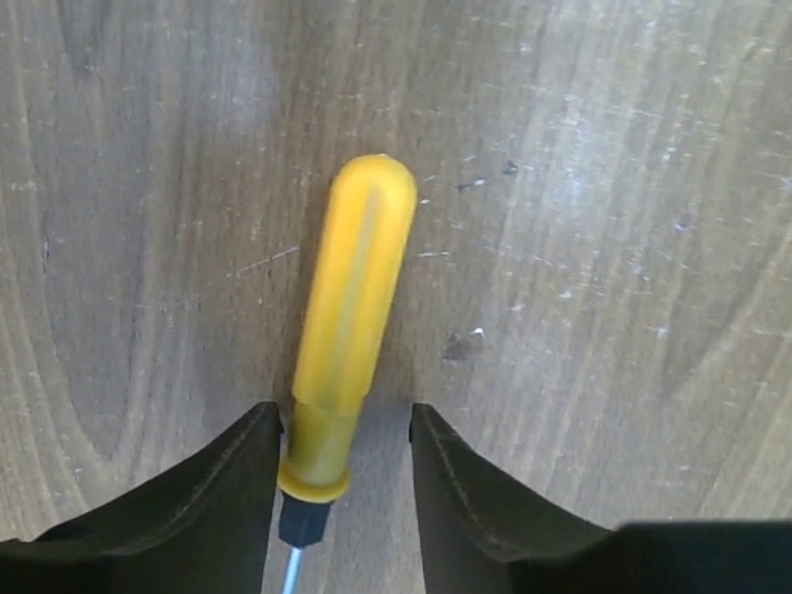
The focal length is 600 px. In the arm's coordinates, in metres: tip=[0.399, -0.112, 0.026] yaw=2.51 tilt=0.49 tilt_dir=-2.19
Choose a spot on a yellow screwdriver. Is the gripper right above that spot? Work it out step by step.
Yellow screwdriver: pixel (372, 193)
Going straight down, the gripper lands at: (342, 415)
Error right in the picture ≈ 0.008 m
Error up in the picture ≈ 0.055 m
Picture right, in the arm's axes = (cos(yaw), sin(yaw)) = (cos(2.51), sin(2.51)) = (-0.807, 0.590)
Picture up, in the arm's axes = (-sin(yaw), cos(yaw)) = (-0.590, -0.807)
Move = error right * picture right + error up * picture up = 0.008 * (-0.807, 0.590) + 0.055 * (-0.590, -0.807) = (-0.039, -0.040) m
Goal = tip + move = (0.399, -0.112) + (-0.039, -0.040) = (0.360, -0.152) m
Length of the move = sqrt((-0.039)^2 + (-0.040)^2) = 0.056 m
Lined up (within 0.02 m)? 0.056 >= 0.02, so no
